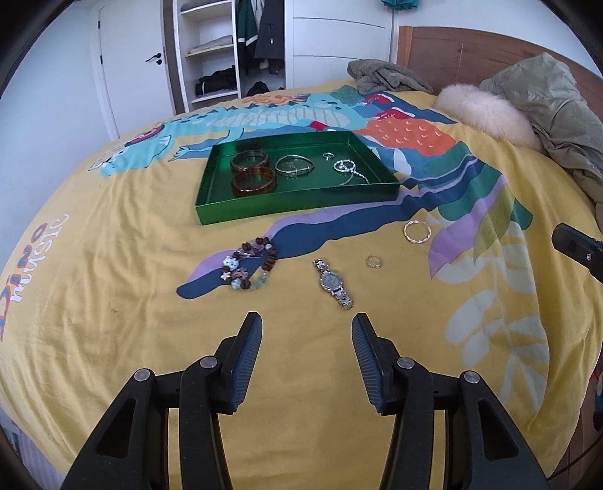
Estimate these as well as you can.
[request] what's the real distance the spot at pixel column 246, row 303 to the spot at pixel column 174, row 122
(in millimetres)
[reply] Roughly 891 mm
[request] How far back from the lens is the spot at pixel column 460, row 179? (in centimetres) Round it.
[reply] Roughly 35 cm
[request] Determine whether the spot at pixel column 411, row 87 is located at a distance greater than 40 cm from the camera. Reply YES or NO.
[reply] YES
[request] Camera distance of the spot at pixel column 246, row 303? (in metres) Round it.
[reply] Roughly 0.23 m
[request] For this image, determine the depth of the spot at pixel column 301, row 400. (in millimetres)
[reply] Roughly 171 mm
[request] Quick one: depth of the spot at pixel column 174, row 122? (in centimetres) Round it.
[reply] Roughly 71 cm
